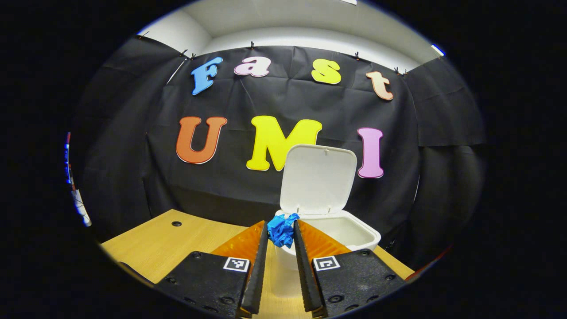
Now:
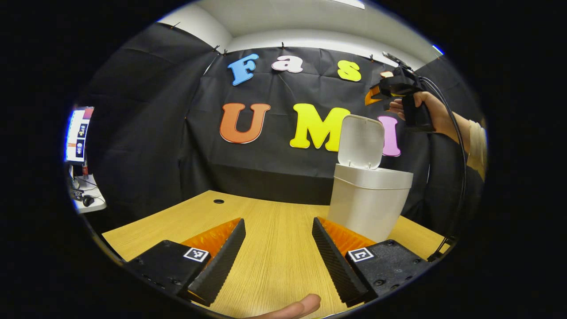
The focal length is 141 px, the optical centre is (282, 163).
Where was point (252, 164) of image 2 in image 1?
[206, 187]
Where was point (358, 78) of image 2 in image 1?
[336, 80]
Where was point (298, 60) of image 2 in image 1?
[266, 61]
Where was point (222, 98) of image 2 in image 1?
[180, 110]
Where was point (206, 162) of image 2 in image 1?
[166, 182]
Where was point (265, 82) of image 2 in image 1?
[225, 90]
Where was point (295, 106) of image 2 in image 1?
[253, 119]
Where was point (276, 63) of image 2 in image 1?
[239, 66]
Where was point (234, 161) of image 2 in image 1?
[189, 183]
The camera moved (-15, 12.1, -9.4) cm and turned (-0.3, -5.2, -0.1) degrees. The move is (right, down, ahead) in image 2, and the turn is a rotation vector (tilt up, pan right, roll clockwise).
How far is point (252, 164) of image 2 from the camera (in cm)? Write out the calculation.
Match in image 1: (206, 187)
Lens distortion: too large to triangulate
Depth by eye ≈ 72.6 cm
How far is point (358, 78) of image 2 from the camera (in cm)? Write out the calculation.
Match in image 1: (336, 80)
Lens distortion: too large to triangulate
Depth by eye ≈ 73.4 cm
